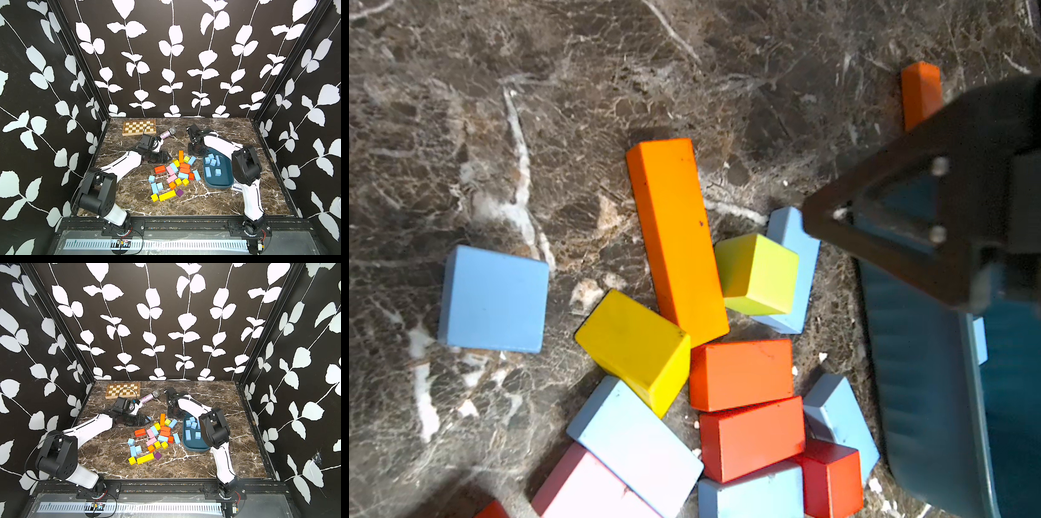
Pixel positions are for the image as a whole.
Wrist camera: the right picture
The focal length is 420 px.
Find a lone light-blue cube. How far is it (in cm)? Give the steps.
Position in the image: (494, 299)
Endpoints: (442, 294), (546, 305)
Apparent span = sqrt((546 - 442)^2 + (305 - 294)^2) = 105 px
Physical span ≈ 3.2 cm
Distance = focal length * physical span / apparent span = 420 * 3.2 / 105 = 12.8 cm
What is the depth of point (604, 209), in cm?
18.7
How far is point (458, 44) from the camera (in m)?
0.16
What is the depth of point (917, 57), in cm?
32.8
